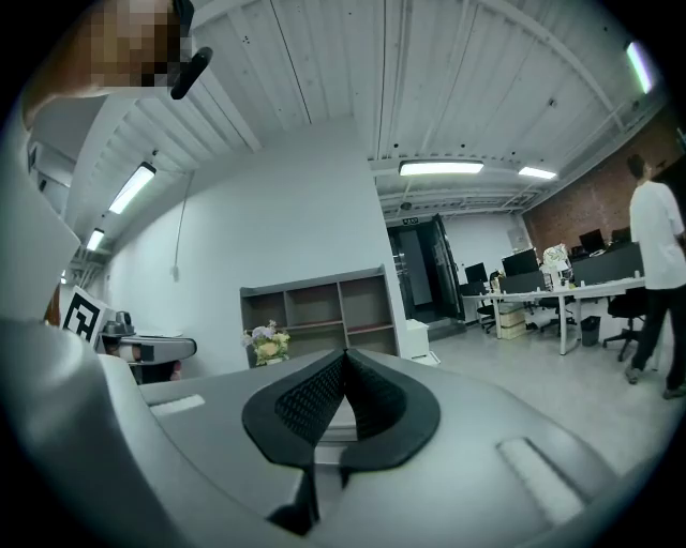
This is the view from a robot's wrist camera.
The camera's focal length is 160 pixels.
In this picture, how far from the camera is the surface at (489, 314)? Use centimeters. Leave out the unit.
241.3
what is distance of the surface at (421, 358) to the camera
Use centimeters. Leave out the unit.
119.2
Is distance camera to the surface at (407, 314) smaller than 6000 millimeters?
Yes
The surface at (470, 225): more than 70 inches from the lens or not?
Yes
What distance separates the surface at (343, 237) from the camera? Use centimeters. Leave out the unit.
101.6
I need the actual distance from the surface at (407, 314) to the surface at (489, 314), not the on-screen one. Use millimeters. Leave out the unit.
1679
